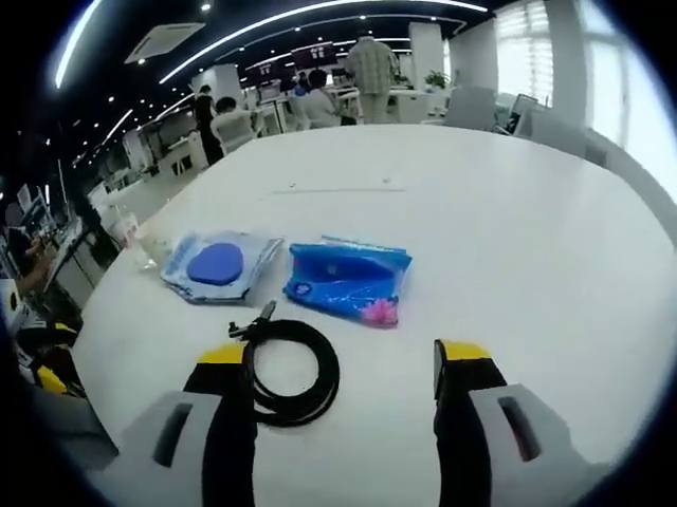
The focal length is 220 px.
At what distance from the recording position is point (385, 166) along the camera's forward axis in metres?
0.483

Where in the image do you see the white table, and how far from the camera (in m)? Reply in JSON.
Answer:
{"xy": [508, 232], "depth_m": 0.274}

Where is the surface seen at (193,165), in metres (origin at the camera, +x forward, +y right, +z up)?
(3.701, -3.142, 1.786)

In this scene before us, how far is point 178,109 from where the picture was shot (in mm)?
3657

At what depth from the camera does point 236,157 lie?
780 mm

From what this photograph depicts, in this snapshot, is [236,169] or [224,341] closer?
[224,341]

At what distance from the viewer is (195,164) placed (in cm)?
361.0

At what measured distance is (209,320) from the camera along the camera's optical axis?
234mm

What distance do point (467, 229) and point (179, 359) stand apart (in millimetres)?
424

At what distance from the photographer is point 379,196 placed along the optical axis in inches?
15.15

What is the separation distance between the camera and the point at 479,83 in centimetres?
291.7

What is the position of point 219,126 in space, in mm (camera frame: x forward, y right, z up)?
(2217, -1564, 1579)

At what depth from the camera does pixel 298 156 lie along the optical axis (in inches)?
24.44

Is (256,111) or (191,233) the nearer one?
(191,233)

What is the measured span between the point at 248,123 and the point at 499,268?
2.943m

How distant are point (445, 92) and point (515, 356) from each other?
3.423 meters

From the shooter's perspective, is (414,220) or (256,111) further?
(256,111)

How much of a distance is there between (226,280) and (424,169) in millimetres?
445
